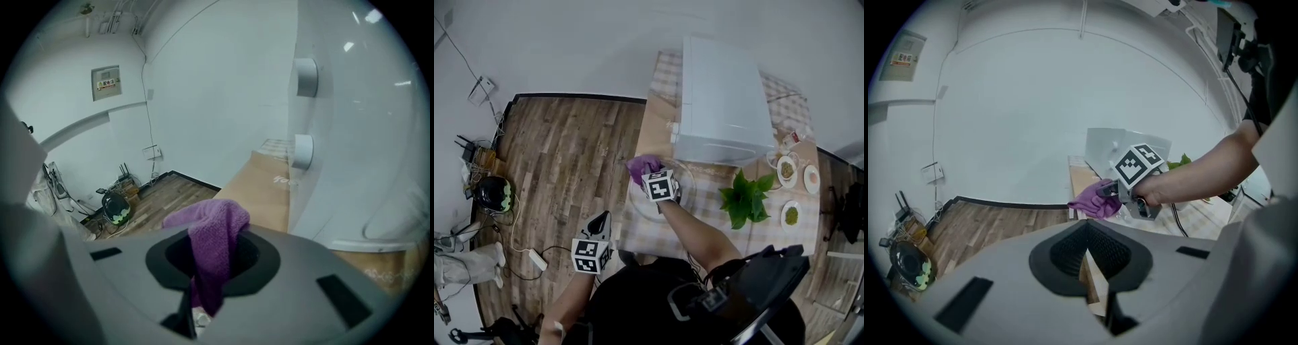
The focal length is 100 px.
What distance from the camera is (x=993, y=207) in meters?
1.050

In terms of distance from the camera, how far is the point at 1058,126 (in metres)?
0.924

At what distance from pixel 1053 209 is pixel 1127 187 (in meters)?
1.260

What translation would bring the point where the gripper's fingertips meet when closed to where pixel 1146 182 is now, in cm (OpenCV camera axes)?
(11.6, -2.8, 7.5)

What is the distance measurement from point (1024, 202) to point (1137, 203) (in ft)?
4.427

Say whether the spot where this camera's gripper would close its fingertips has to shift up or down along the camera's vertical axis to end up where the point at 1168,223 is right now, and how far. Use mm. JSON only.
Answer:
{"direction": "down", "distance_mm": 125}

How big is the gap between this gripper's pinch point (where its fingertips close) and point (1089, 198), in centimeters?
20.5

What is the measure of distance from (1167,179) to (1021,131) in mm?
1119

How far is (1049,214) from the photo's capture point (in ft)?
3.835

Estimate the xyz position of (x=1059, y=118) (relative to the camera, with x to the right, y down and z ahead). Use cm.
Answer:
(-24.0, -49.3, 89.8)

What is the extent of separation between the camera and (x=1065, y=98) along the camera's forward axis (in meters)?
0.835

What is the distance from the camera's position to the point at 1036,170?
1046 millimetres

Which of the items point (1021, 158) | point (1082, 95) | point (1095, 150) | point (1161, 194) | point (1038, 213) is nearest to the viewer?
point (1161, 194)

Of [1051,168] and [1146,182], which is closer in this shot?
[1146,182]

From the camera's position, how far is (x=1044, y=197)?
1185 mm

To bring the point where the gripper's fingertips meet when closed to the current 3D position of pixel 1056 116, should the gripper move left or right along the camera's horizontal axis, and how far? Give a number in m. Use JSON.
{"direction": "left", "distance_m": 0.272}

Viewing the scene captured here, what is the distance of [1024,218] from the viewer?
1.035 m

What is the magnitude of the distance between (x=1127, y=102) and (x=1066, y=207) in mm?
1458

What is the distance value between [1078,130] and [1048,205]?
38.55 inches

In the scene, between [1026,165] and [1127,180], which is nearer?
[1127,180]

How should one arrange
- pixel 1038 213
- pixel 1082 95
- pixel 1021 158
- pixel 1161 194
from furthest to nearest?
pixel 1038 213 > pixel 1021 158 > pixel 1082 95 > pixel 1161 194

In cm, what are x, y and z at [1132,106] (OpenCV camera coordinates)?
(54.6, -71.9, 96.2)

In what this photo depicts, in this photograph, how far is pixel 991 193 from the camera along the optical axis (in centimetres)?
102.5

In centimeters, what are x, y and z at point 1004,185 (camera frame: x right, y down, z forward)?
(-95.2, 18.2, 103.0)

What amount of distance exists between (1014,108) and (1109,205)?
1.125 metres

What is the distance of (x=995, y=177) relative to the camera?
3.171 ft

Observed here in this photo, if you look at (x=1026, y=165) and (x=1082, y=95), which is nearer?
(x=1082, y=95)
